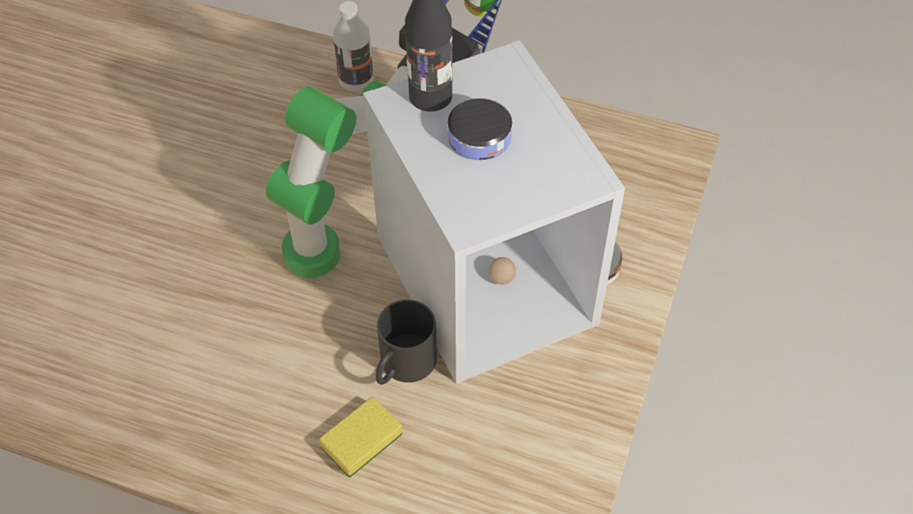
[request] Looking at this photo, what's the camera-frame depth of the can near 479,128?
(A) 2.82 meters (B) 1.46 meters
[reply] B
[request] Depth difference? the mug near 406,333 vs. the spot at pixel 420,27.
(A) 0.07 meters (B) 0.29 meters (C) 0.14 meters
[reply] B
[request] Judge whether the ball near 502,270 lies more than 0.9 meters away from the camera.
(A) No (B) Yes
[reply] B
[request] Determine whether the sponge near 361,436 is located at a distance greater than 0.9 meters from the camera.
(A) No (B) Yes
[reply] B
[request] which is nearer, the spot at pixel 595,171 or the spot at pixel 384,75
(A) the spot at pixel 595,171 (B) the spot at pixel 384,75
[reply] A
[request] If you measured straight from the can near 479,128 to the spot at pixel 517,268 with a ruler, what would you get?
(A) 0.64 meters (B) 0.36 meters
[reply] B
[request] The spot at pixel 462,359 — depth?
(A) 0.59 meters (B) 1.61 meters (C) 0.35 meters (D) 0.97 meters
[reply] B
